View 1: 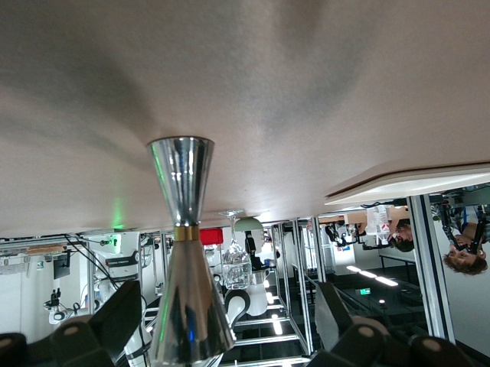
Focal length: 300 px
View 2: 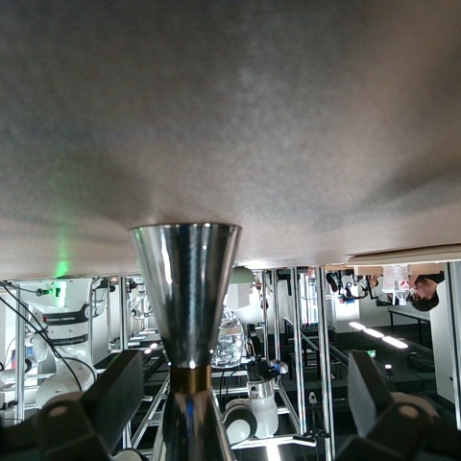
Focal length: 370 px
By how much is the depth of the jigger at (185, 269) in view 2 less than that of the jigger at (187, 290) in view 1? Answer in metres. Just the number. 0.032
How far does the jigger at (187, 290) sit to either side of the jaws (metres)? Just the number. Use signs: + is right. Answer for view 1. -0.020
